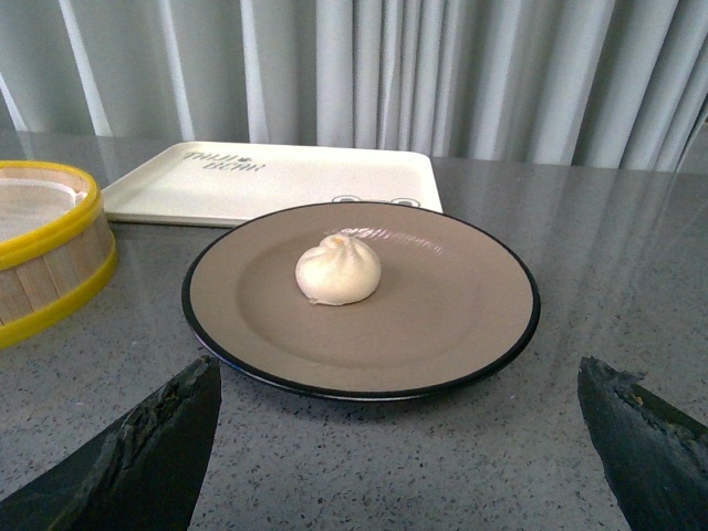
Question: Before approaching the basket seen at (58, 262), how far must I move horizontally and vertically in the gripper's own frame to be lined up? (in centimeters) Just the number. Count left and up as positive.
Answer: [21.5, -7.8]

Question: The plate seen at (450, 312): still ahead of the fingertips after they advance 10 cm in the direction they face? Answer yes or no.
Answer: yes

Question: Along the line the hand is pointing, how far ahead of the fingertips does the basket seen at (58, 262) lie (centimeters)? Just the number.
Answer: 18.9

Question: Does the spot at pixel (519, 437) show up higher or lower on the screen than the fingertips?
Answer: lower

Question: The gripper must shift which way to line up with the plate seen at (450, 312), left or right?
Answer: right

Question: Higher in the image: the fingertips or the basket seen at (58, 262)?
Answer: the basket seen at (58, 262)

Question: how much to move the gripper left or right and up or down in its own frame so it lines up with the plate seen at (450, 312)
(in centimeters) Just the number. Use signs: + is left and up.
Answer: [-5.6, -10.2]

